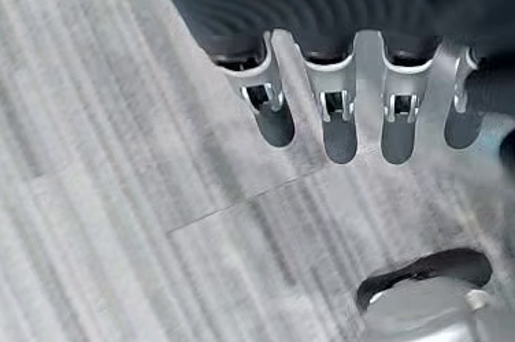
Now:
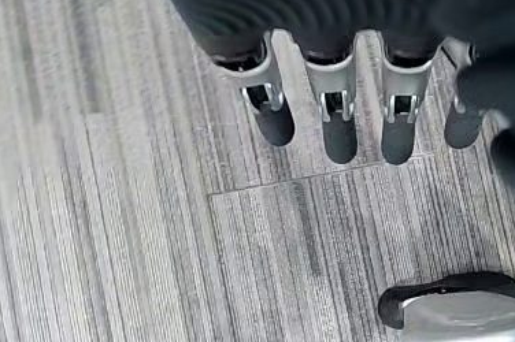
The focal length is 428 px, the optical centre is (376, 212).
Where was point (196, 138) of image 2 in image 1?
[143, 180]
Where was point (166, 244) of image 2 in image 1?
[140, 287]
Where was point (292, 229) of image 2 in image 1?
[257, 246]
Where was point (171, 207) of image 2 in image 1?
[136, 251]
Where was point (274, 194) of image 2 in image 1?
[232, 217]
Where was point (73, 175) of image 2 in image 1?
[33, 243]
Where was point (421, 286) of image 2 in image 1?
[393, 274]
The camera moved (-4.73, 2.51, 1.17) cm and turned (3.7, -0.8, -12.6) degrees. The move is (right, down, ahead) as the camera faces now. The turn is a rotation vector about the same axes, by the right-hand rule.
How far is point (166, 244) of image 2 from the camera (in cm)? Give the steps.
Same point in image 1: (140, 287)
Lens distortion: small
Without the rotation = (140, 287) rotated by (-3.7, 0.8, 12.6) degrees = (132, 262)
Parallax in x = 132 - 166 = -34 px
Pixels from centre = 132 - 376 = -244 px
Depth = (focal length × move right - pixels from centre × move ahead) / parallax = (428 × (-4.73) - (-244) × 1.17) / (-34) = (-2024.44 - (-285.48)) / (-34) = -1738.96 / (-34) = 51.1 cm
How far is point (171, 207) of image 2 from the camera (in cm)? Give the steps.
Same point in image 1: (136, 251)
Lens distortion: small
Without the rotation = (136, 251) rotated by (-3.7, 0.8, 12.6) degrees = (137, 226)
Parallax in x = 137 - 171 = -34 px
Pixels from centre = 137 - 376 = -239 px
Depth = (focal length × move right - pixels from centre × move ahead) / parallax = (428 × (-4.73) - (-239) × 1.17) / (-34) = (-2024.44 - (-279.63)) / (-34) = -1744.81 / (-34) = 51.3 cm
